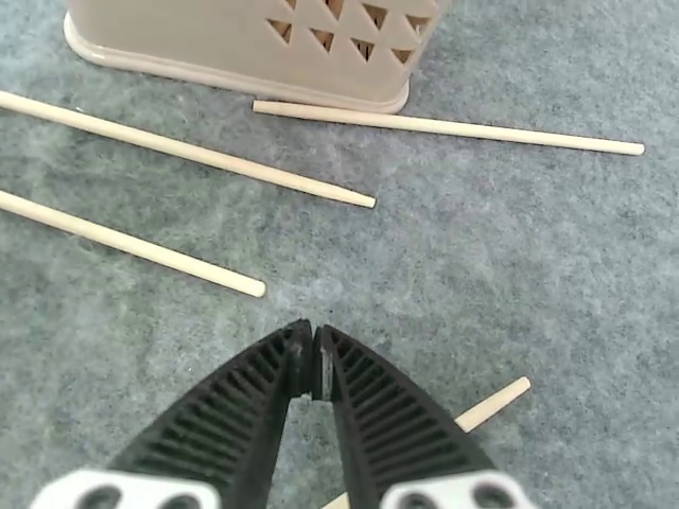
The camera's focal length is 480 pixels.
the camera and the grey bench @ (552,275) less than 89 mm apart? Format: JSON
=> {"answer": false}
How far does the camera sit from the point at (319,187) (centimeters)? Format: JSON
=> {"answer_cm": 18.5}
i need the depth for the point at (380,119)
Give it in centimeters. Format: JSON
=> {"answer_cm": 19.4}
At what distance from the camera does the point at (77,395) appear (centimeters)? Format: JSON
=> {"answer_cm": 15.0}
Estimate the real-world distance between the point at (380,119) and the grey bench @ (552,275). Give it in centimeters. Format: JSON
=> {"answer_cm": 9.2}
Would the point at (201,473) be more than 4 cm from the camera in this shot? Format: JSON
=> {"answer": true}
